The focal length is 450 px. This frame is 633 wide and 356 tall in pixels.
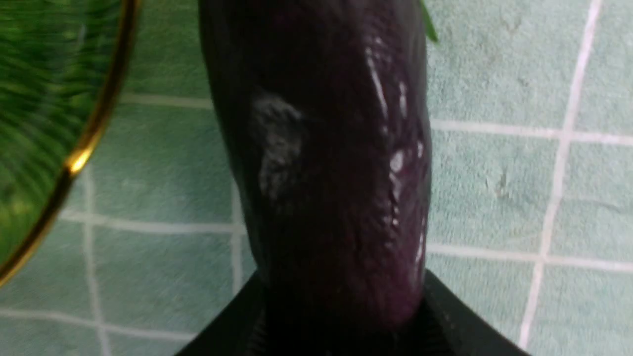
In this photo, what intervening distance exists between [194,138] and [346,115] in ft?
0.198

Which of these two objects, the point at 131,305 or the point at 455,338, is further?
the point at 131,305

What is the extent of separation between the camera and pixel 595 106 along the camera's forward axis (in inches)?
4.71

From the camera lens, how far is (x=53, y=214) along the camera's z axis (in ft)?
0.432

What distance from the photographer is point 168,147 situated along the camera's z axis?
0.411ft

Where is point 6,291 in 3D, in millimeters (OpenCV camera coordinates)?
(-99, 33, 139)

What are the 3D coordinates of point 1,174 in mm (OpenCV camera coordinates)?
(-92, -3, 128)

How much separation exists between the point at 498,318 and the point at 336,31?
0.102 metres

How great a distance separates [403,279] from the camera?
8.9 cm

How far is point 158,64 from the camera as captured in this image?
120 mm

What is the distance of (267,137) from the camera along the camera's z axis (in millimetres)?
83

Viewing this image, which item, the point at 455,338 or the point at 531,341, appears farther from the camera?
the point at 531,341

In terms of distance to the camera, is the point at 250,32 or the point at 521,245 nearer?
the point at 250,32

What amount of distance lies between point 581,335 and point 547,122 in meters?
0.066

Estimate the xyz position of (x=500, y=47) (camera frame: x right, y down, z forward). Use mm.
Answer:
(45, -36, 117)

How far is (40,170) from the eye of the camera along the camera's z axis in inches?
5.00

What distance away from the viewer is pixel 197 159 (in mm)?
126

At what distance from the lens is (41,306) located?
0.458 feet

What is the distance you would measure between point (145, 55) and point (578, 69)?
11.4cm

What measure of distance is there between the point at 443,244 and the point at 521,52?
5.6 centimetres

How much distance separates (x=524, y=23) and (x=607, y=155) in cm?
4.3
